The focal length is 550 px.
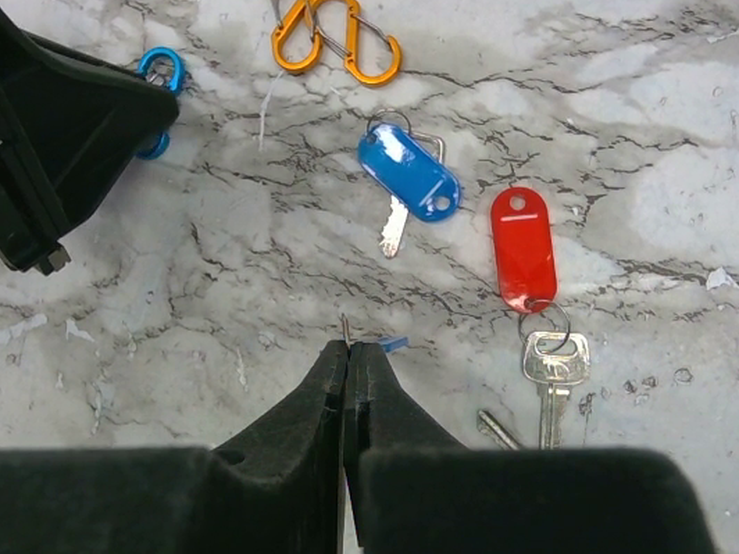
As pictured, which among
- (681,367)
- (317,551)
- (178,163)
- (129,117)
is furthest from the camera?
(178,163)

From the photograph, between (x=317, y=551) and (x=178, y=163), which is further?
(x=178, y=163)

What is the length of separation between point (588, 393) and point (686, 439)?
0.123 ft

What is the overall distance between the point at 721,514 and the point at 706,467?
0.056ft

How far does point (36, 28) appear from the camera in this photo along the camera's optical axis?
275 millimetres

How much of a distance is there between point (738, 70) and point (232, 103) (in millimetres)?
203

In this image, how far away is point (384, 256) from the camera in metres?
0.23

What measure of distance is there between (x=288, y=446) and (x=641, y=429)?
0.551 ft

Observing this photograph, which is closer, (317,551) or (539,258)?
(317,551)

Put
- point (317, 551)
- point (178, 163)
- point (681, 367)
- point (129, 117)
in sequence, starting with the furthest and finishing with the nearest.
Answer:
point (178, 163) > point (129, 117) > point (681, 367) > point (317, 551)

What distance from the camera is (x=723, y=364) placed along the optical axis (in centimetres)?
19.3

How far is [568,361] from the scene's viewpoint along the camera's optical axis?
20.6 cm

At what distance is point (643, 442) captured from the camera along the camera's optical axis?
198mm

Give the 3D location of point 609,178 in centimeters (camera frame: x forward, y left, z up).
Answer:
(20.6, -9.1, 3.7)

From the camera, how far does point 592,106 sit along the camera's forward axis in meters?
0.21

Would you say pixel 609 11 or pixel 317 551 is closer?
pixel 317 551

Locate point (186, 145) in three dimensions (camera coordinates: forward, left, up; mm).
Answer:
(251, 83, 60)

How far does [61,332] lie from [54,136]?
0.348 ft

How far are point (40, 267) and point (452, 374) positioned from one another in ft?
0.51

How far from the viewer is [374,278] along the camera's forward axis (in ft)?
0.74

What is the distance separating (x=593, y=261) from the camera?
8.12 inches

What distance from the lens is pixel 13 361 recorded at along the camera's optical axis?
0.27 m

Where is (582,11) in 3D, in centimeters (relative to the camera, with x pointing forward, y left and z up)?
(21.2, -8.3, 10.4)
